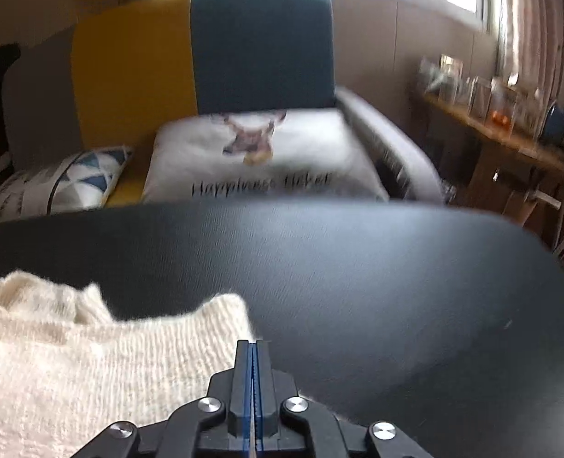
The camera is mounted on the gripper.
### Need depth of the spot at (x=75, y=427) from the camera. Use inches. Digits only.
4.1

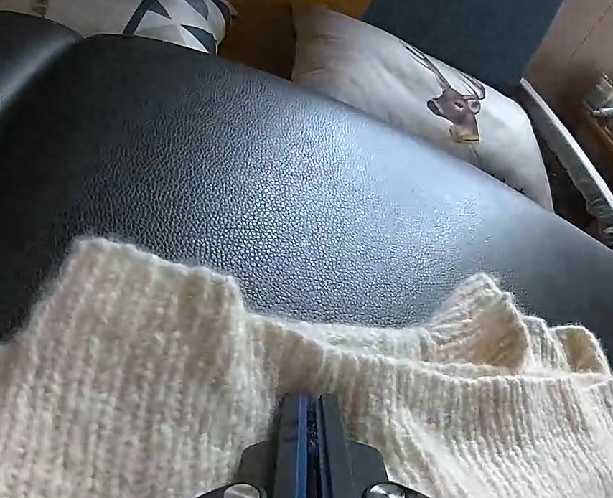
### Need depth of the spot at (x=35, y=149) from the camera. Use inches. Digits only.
6.5

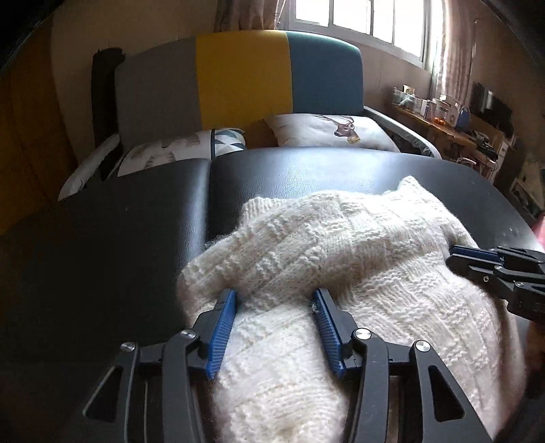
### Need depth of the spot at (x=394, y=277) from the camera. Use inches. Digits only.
4.4

